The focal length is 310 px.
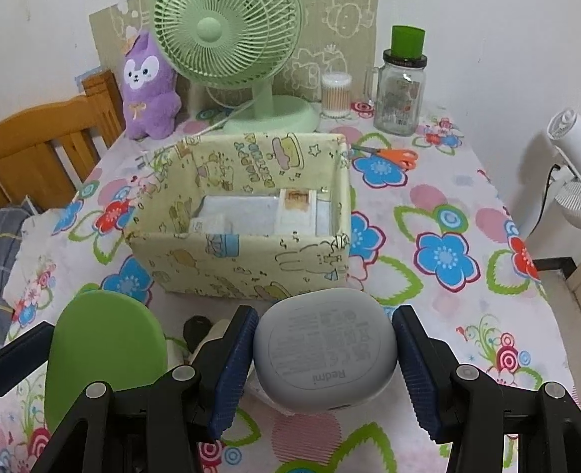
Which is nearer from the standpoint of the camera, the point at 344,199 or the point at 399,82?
the point at 344,199

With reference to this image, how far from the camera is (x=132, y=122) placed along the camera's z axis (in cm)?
53.0

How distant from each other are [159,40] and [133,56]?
18.2cm

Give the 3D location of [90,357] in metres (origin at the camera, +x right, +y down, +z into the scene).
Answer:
(-0.096, 0.056, 0.116)

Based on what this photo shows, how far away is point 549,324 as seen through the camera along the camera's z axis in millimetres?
243

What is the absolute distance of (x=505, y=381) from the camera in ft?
0.713

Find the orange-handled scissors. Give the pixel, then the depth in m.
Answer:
[389,156], 0.450 m

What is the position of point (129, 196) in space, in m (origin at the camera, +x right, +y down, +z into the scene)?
(-0.261, -0.063, 0.447)

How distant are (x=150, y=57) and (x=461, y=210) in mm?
594

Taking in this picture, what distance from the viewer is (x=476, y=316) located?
0.268m

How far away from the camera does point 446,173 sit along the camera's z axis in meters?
0.418

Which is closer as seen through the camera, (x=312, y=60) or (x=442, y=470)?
(x=442, y=470)

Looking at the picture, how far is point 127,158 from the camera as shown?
1.722ft

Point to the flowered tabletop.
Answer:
(453, 212)

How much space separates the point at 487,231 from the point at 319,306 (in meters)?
0.333

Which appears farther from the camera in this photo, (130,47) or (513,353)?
(130,47)

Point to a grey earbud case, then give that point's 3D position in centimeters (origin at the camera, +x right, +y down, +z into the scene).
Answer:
(326,350), at (1.2, 3.9, 10.0)

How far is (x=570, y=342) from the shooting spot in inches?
32.39

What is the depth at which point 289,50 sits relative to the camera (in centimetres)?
35.1

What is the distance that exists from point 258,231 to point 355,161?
0.194m
